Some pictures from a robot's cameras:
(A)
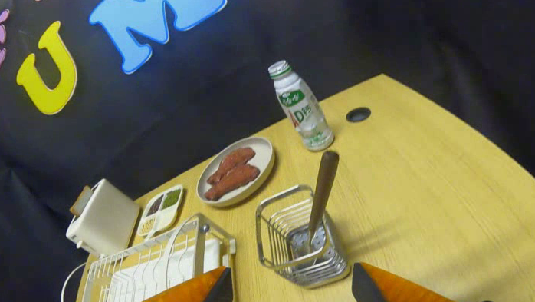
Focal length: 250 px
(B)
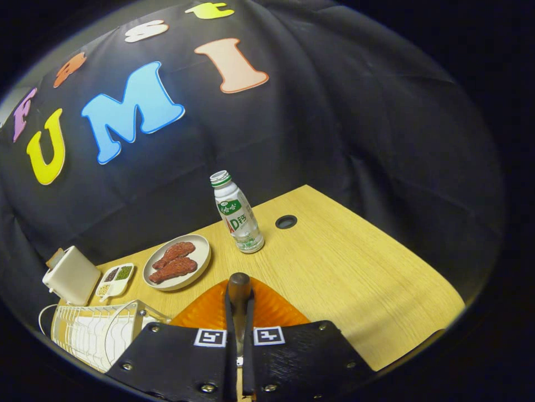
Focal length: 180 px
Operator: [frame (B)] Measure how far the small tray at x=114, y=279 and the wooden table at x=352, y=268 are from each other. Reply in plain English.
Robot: Best guess: 61.6 cm.
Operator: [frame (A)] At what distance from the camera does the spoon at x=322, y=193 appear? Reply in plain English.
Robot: 18.3 cm, roughly.
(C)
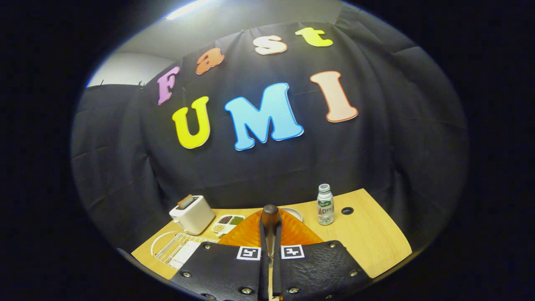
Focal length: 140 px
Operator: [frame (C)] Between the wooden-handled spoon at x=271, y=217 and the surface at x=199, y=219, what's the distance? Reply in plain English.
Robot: ~62.8 cm
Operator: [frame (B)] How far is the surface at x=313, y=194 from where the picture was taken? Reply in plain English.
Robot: About 55.5 cm from the camera.
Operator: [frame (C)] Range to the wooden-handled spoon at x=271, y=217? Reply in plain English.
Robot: Roughly 10.4 cm from the viewpoint.
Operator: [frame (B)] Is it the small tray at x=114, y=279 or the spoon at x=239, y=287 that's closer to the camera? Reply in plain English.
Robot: The spoon, I think.
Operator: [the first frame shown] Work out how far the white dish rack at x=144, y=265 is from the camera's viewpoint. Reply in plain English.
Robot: Roughly 44.7 cm.
